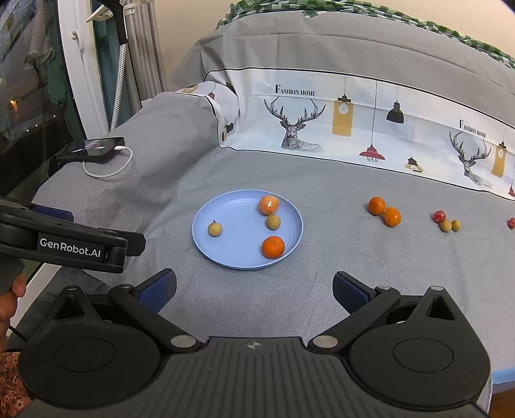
1. To swap the places of the red fruit @ x=438, y=216 and the yellow-green fruit @ x=272, y=221, which way in the image must the yellow-green fruit @ x=272, y=221 move, right or left?
right
2. If you listed the objects in the order a Hebrew reader scans a line, which comes last, the red fruit @ x=438, y=216 or the yellow-green fruit @ x=272, y=221?
the yellow-green fruit
